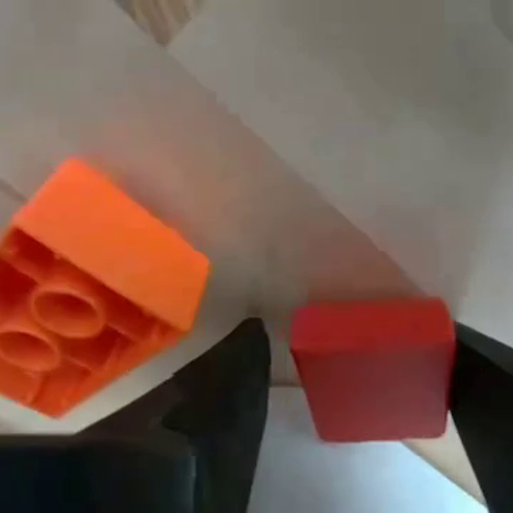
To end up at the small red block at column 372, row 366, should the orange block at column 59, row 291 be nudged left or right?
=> right
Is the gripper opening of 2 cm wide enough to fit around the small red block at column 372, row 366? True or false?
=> false
